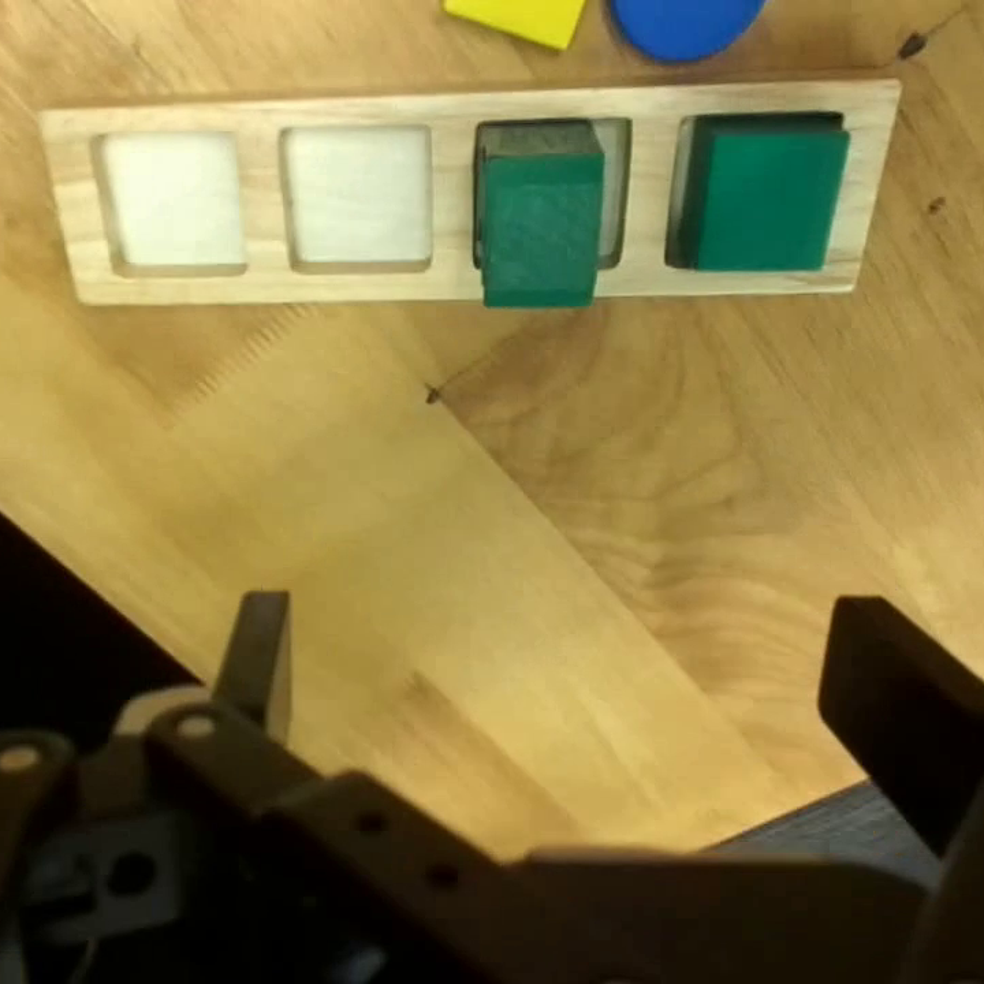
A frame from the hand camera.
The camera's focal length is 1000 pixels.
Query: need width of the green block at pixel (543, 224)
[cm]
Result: Looks like 2.8cm.
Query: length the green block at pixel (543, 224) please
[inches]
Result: Maybe 1.7in.
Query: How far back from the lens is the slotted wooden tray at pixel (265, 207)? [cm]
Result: The slotted wooden tray at pixel (265, 207) sits about 27.0cm away.
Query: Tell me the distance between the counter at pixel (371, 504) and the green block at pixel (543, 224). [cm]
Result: The distance is about 12.8cm.
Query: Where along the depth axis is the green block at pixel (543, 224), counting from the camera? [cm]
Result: Somewhere near 23.1cm.
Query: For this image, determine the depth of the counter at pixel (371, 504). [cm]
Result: Depth: 33.4cm.
